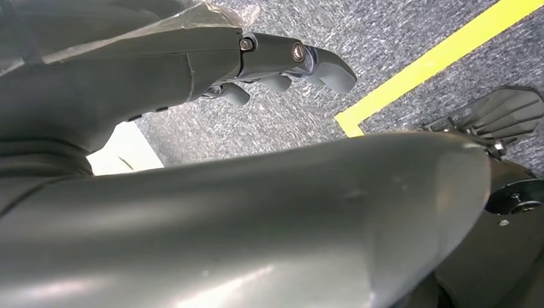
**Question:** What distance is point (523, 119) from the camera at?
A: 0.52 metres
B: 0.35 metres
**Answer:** A

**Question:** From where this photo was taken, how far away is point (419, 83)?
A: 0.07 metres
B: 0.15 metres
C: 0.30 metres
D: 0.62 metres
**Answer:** D

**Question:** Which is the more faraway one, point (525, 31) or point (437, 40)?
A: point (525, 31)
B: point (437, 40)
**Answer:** B

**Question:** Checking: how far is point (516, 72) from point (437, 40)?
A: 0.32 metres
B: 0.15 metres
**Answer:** B

